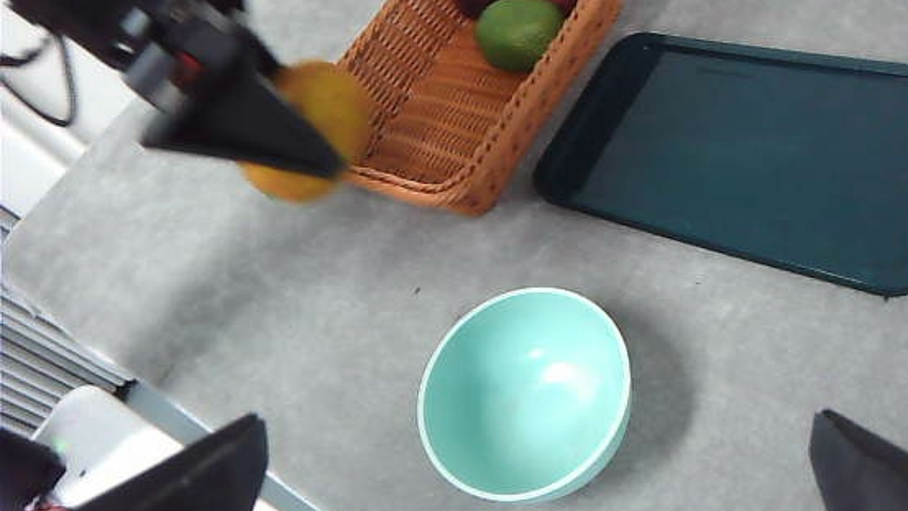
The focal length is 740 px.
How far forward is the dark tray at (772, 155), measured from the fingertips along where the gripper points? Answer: The dark tray at (772, 155): 0.363 metres.
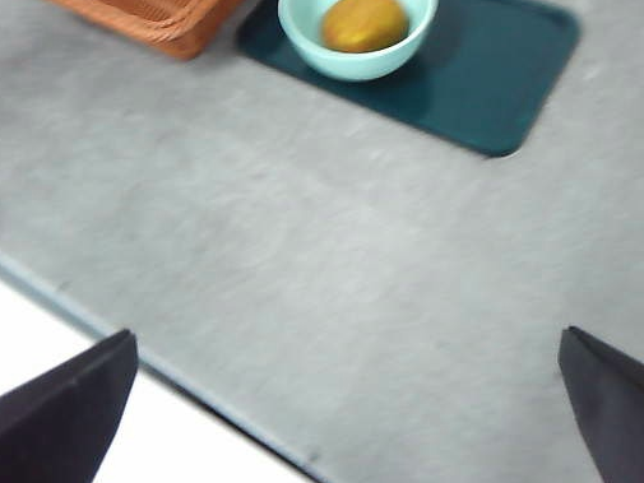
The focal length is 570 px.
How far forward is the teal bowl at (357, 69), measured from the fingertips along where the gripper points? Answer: The teal bowl at (357, 69): 0.351 metres.
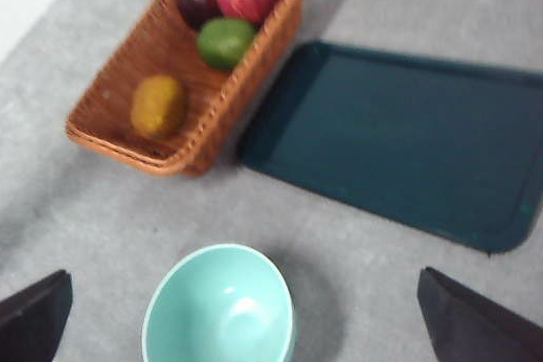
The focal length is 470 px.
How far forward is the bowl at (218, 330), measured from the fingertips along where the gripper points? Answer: The bowl at (218, 330): 0.214 metres.
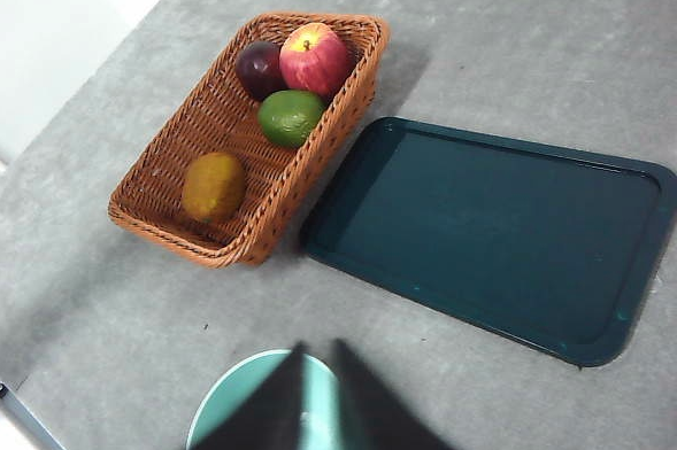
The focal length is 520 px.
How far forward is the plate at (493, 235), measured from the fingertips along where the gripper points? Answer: The plate at (493, 235): 0.266 metres.
